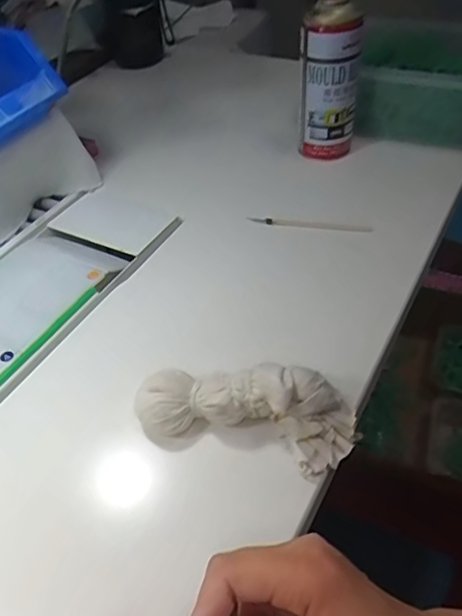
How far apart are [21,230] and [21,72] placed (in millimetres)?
165

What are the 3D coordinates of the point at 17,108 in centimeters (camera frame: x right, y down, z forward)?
(-20.2, -18.8, 50.4)

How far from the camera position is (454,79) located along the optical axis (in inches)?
24.31

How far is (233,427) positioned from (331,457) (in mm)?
74

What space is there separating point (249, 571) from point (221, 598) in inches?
0.69

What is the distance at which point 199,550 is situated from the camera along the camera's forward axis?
744mm

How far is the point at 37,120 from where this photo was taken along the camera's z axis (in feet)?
1.816

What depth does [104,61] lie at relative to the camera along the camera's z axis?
98.8 centimetres

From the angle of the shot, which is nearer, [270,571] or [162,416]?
[270,571]

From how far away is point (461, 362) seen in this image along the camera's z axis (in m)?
0.720

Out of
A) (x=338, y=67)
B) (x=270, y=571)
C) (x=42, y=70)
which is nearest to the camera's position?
(x=270, y=571)

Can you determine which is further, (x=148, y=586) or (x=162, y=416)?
(x=148, y=586)

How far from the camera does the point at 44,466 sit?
0.704 m

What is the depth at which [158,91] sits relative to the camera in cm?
94.1

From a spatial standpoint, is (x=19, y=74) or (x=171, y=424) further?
(x=19, y=74)

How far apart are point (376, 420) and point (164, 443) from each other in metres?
0.403

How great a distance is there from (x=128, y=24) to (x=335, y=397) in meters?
0.828

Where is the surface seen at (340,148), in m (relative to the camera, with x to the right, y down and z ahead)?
(0.132, -0.193, 0.658)

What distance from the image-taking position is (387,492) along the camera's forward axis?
61.0 centimetres

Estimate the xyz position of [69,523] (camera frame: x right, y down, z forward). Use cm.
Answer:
(-21.4, 28.5, 70.8)

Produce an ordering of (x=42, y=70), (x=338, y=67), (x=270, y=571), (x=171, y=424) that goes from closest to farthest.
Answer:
(x=270, y=571) < (x=171, y=424) < (x=42, y=70) < (x=338, y=67)

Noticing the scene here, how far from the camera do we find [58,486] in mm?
710

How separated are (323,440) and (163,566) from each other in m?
0.465
